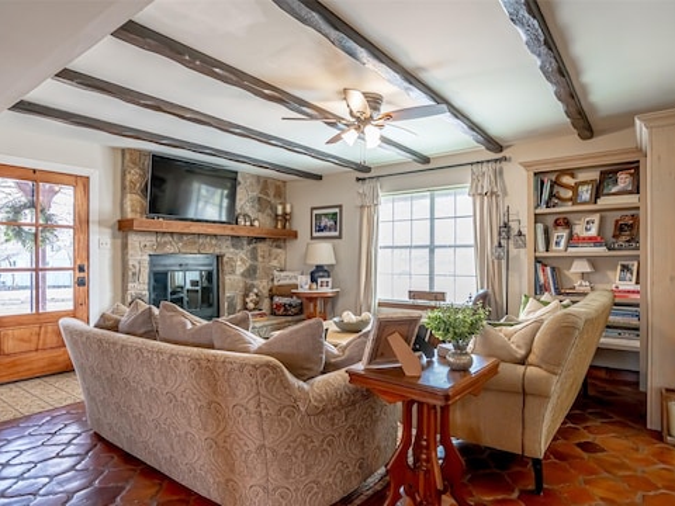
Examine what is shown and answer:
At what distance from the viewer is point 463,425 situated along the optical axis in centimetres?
229

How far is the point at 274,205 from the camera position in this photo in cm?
647

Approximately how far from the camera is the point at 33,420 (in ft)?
10.0

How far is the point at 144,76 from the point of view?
2888 mm

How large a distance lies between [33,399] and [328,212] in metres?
4.00

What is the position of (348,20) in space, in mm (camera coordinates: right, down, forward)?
(56, -1237, 2228)

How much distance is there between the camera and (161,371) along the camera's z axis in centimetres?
200

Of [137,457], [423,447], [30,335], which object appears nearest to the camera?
[423,447]

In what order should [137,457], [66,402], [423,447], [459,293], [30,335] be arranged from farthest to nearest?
[459,293]
[30,335]
[66,402]
[137,457]
[423,447]

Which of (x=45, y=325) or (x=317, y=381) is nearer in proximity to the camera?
(x=317, y=381)

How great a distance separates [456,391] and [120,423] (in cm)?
199

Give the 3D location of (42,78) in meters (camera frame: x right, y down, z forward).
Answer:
(-1.56, -0.93, 2.22)

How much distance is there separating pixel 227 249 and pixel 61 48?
4027mm

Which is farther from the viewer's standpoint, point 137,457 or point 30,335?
point 30,335

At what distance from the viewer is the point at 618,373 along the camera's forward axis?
13.2ft

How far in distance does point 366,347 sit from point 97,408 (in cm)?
190

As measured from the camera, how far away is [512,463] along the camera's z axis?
7.98 ft

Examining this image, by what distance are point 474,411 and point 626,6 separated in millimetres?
2209

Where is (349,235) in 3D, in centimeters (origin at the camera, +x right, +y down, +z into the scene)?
(17, -25, 591)

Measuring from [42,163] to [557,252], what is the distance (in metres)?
5.12

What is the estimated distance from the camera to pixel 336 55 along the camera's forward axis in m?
2.63

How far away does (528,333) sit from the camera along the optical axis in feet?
7.12

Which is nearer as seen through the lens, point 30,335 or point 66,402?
point 66,402
